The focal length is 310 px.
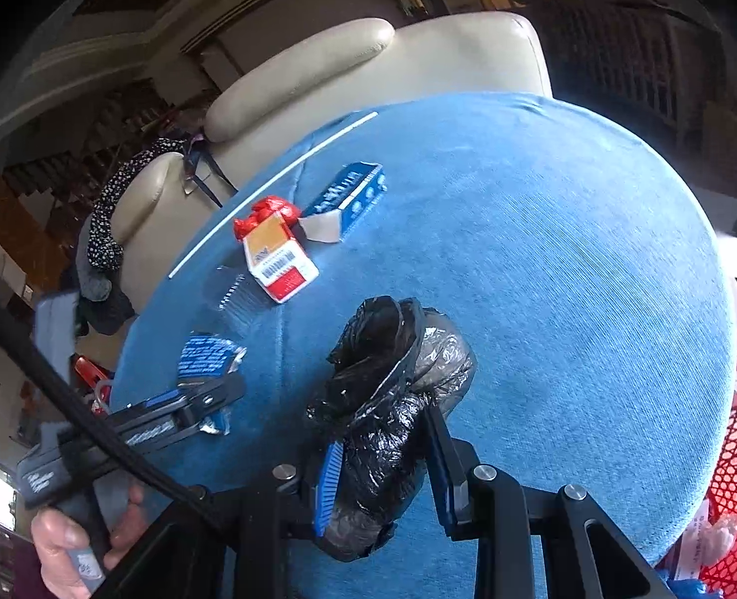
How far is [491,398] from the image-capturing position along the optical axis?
140 millimetres

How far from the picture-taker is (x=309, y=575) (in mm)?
114

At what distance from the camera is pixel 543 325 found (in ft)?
0.495

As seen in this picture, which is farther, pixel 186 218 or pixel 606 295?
pixel 186 218

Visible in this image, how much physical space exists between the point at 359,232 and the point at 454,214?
3.61 inches

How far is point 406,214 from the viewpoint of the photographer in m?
0.277

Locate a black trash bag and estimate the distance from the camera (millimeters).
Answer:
(390,395), 105 millimeters

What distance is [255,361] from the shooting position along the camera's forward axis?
24.3 cm

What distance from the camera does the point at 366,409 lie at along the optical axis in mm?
101

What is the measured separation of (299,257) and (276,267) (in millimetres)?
21

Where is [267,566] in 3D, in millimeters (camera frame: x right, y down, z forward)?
(-20, 50, 40)

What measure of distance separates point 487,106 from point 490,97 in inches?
2.34

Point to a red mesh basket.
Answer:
[734, 505]

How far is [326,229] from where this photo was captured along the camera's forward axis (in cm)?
28.7

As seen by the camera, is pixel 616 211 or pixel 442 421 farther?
pixel 616 211

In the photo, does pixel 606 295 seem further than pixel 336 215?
No

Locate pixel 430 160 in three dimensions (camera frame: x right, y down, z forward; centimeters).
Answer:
(7.1, -16.6, 33.0)

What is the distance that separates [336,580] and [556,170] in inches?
13.81

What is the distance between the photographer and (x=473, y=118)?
0.376 m
